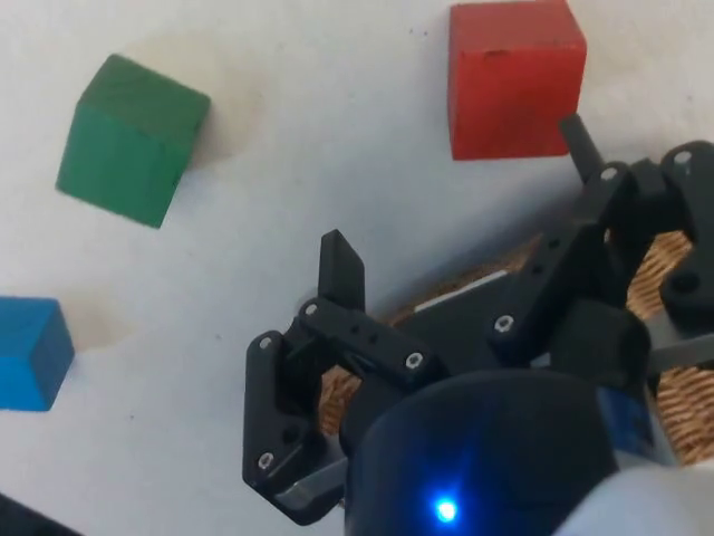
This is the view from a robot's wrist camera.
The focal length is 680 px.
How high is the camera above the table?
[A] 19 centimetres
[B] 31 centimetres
B
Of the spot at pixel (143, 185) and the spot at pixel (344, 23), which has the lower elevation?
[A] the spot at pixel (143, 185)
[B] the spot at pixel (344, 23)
B
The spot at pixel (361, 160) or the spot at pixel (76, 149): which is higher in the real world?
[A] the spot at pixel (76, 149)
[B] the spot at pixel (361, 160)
A
